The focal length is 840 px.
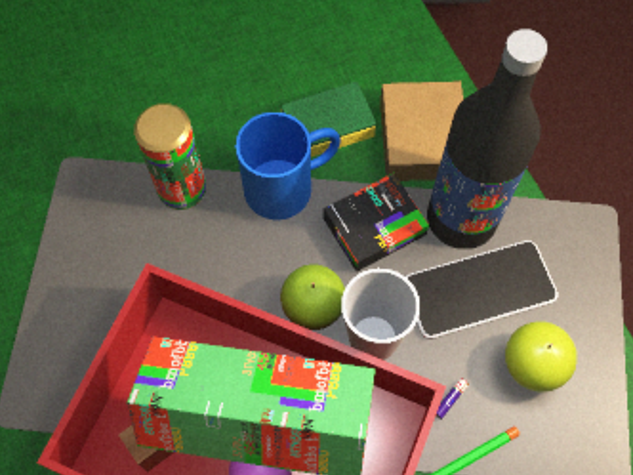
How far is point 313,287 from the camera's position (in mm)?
796

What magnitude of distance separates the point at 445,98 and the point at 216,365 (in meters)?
0.397

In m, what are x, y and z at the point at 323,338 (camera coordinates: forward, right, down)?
(0.763, 0.006, 0.092)

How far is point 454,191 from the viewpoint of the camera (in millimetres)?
780

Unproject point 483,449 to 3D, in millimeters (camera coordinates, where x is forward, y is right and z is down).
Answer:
(788, 156, 198)

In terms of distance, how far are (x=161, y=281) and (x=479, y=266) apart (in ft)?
1.058

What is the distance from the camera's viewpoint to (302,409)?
26.86 inches

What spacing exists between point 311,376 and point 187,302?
184 mm

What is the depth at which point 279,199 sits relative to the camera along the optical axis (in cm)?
84.6

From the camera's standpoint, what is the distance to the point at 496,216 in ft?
2.678

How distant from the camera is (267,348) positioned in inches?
32.81

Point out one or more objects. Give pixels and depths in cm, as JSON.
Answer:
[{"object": "mug", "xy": [279, 153], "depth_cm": 90.2}, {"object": "bottle", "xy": [489, 147], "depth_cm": 69.8}, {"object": "can", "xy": [170, 155], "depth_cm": 78.5}, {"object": "box", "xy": [252, 407], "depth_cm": 68.3}]

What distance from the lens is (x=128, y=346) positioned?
2.661ft

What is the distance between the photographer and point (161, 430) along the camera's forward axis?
706 mm
